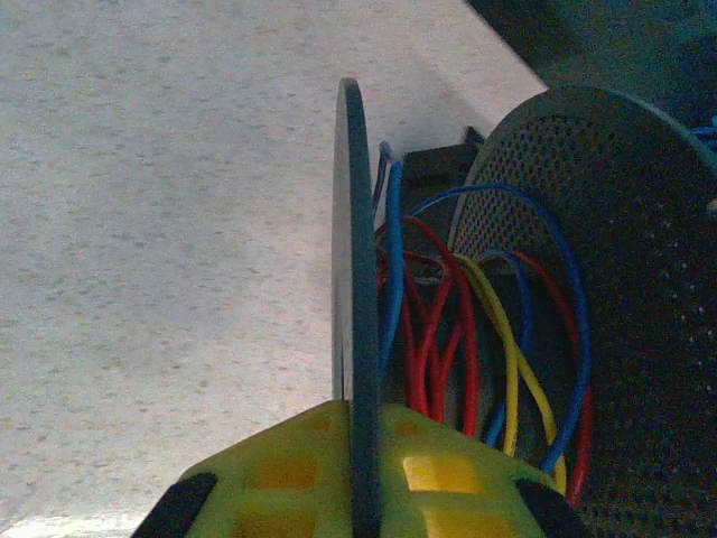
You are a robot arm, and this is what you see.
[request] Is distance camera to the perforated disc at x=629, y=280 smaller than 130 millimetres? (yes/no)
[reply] yes
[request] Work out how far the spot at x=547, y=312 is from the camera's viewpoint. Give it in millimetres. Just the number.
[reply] 125
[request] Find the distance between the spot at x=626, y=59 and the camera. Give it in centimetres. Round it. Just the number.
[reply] 46
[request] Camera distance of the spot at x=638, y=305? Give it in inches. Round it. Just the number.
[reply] 4
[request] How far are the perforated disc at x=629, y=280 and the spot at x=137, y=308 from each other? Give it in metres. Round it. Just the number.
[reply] 0.27
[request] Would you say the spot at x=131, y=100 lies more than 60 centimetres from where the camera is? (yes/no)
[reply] no
